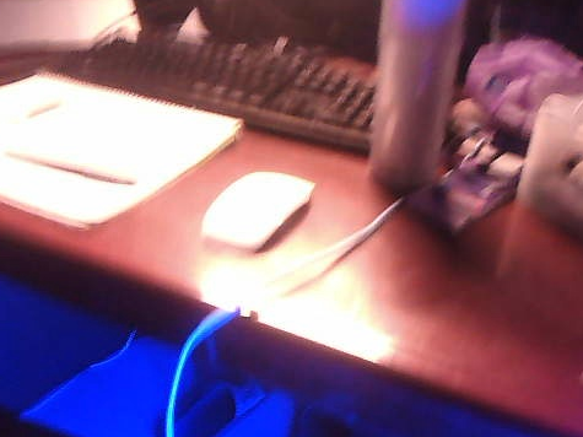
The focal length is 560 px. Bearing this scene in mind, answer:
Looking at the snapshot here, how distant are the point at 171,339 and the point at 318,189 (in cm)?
18.8

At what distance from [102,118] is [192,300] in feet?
1.054

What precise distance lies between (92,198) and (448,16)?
0.320 meters

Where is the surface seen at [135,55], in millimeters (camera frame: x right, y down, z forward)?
(-199, -208, 743)

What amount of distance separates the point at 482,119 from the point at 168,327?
42.5 centimetres

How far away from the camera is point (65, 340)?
1280 mm

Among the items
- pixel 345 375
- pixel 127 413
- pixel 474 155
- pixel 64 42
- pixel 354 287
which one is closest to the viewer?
pixel 345 375

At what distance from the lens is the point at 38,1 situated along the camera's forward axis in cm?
86.5

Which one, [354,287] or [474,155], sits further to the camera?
[474,155]

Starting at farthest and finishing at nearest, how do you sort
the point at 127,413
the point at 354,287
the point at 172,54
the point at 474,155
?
the point at 127,413 → the point at 172,54 → the point at 474,155 → the point at 354,287

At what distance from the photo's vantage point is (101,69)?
28.49 inches

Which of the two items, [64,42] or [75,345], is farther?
[75,345]

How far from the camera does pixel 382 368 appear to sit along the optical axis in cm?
32.3

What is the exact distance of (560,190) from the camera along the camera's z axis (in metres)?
0.446

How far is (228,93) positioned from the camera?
0.650 meters

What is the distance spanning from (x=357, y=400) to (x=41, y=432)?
0.379m

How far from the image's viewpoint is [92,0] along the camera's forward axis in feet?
2.894

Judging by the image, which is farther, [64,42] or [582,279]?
[64,42]

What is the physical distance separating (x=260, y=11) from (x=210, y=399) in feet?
2.533

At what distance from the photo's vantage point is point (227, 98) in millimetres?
639

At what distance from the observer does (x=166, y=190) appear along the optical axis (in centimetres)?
49.7

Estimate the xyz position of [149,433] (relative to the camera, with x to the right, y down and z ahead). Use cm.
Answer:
(-30.7, 46.6, 121.0)

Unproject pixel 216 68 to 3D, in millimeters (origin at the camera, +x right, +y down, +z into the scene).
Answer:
(-91, -184, 700)
